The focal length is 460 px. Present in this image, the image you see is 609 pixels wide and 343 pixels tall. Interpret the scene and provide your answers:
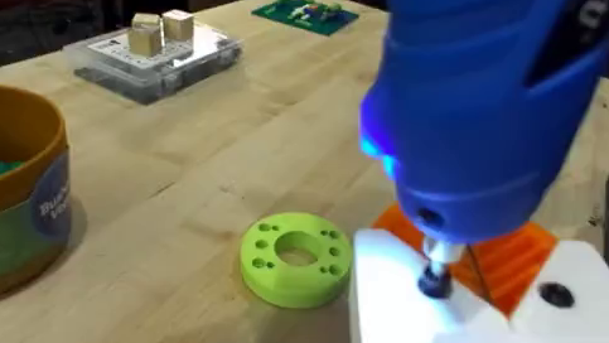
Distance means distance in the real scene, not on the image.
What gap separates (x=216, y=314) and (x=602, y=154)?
1.705 ft

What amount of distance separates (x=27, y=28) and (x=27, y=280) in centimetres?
264.4

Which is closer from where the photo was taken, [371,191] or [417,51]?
[417,51]

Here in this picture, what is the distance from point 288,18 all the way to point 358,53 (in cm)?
17.0

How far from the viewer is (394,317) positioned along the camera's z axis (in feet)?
0.29

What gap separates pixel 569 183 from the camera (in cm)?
50.9

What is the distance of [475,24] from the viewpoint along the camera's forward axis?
76mm

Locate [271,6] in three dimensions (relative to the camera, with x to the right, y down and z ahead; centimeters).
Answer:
(-6.2, -31.4, 88.0)

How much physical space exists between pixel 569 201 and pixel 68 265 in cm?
48.1

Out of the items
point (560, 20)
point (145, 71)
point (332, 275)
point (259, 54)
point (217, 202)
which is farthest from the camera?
point (259, 54)

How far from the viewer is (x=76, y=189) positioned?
415 millimetres

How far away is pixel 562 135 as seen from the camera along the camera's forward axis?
0.292ft

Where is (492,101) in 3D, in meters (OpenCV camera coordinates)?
(0.034, -0.013, 0.080)

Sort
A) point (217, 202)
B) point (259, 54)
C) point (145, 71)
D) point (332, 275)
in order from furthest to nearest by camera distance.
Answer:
1. point (259, 54)
2. point (145, 71)
3. point (217, 202)
4. point (332, 275)

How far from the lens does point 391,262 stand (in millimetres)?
101

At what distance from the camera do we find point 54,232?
0.33 meters

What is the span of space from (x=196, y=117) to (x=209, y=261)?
8.43 inches

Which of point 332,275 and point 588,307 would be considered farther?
point 332,275

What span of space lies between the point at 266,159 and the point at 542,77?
415 mm

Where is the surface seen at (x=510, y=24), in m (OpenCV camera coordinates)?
(0.034, -0.024, 0.074)

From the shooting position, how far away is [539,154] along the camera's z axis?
8.9 centimetres

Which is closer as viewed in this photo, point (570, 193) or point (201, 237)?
point (201, 237)

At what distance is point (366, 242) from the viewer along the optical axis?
0.357ft
